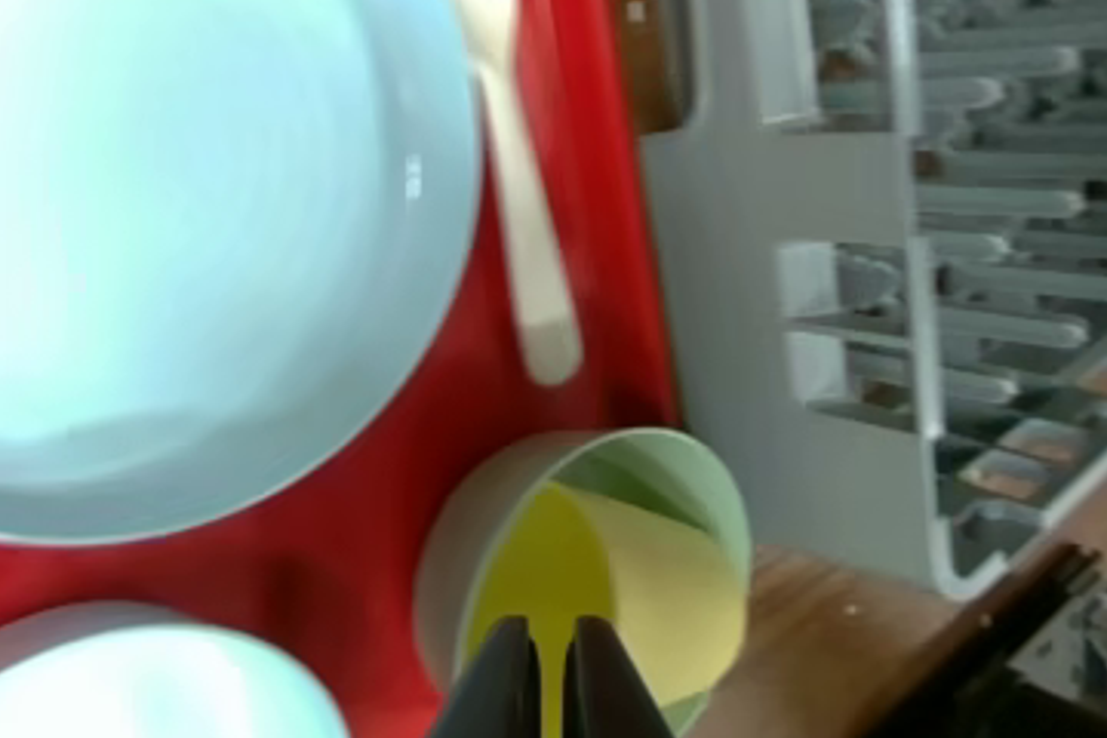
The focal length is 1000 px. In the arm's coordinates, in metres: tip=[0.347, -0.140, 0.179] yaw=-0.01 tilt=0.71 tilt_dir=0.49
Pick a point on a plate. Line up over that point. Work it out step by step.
Plate: at (29, 130)
Spot straight below the gripper: (98, 358)
Gap right in the picture: about -0.013 m
Gap up in the picture: about 0.055 m
Picture right, in the arm's axes = (cos(yaw), sin(yaw)) = (cos(-0.01), sin(-0.01)) = (1.000, -0.010)
Picture up, in the arm's axes = (-sin(yaw), cos(yaw)) = (0.010, 1.000)
Move = gap right * picture right + gap up * picture up = -0.013 * (1.000, -0.010) + 0.055 * (0.010, 1.000) = (-0.012, 0.055) m
Goal = tip + move = (0.347, -0.140) + (-0.012, 0.055) = (0.335, -0.085) m
Distance to move = sqrt((-0.012)^2 + 0.055^2) = 0.056 m
Lined up to begin with (within 0.02 m)? 0.056 >= 0.02, so no
